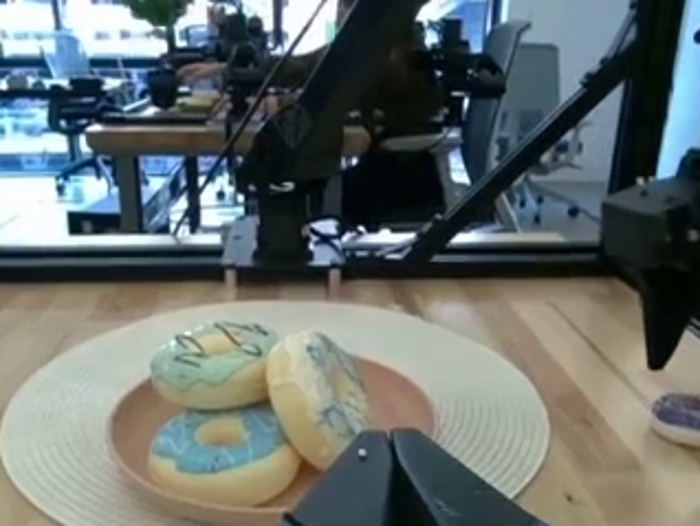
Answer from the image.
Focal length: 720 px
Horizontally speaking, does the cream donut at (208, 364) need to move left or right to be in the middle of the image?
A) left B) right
B)
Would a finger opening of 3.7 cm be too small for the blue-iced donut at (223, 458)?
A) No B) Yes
B)
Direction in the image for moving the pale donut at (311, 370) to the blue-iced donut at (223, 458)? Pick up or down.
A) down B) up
A)
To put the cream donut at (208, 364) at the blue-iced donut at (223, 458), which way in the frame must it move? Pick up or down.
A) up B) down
B)
